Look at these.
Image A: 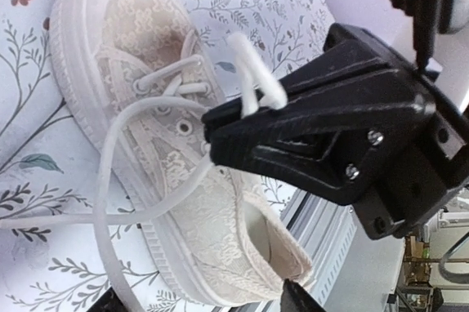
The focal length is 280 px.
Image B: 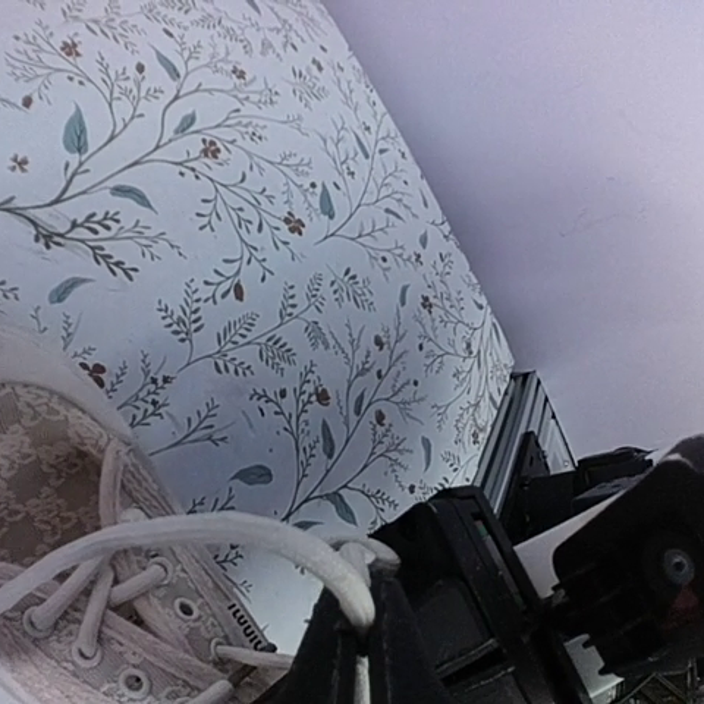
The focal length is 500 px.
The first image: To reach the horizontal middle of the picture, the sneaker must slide right.
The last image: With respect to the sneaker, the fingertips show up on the right side of the frame.
